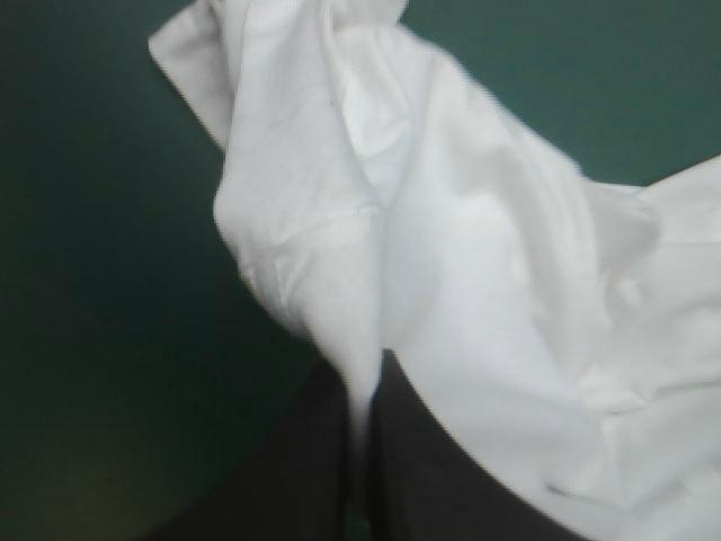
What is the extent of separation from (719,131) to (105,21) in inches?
11.28

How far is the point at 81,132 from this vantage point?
238mm

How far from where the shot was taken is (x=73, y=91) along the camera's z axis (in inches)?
9.31

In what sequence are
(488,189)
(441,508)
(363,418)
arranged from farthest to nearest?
(488,189) > (363,418) > (441,508)

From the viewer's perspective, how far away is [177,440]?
24.8cm

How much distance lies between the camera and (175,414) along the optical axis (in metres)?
0.247

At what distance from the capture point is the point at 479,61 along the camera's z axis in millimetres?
257

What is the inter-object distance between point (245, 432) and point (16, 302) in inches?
4.41

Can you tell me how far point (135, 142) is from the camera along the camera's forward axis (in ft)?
0.790

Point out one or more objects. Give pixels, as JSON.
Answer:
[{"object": "T-shirt", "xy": [452, 259]}]

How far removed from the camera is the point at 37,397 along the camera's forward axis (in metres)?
0.240

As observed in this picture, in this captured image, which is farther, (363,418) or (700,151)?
(700,151)

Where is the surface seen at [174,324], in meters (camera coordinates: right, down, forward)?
(-0.080, 0.036, 0.246)

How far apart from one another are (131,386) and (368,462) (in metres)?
0.178

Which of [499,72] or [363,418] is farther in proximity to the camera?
[499,72]

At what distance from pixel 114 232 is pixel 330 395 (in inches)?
7.10

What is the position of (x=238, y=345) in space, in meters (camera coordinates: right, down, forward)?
(-0.052, 0.046, 0.249)

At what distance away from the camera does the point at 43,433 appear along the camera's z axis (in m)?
0.238
